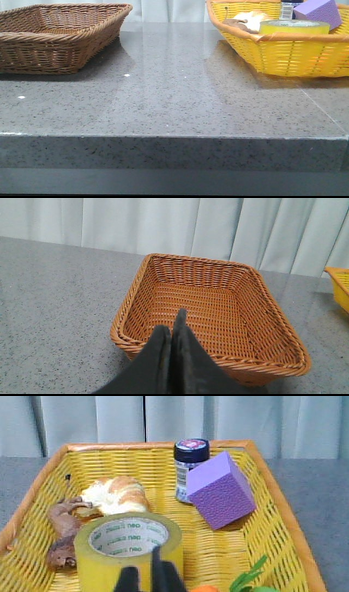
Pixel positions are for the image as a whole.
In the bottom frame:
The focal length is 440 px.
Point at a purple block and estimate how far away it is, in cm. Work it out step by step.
Location: (221, 491)
Opposite edges: (203, 462), (233, 521)
Size in the image = √((233 − 203)² + (521 − 462)²) = 66 px
Physical size ≈ 8.4 cm
Distance from the camera = focal length × physical size ÷ size in the image = 440 × 8.4 ÷ 66 = 56.0 cm
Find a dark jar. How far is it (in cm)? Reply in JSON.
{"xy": [187, 467], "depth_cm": 57.8}
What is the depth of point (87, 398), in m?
0.78
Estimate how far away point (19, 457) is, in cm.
83.1
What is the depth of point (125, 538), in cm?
49.0
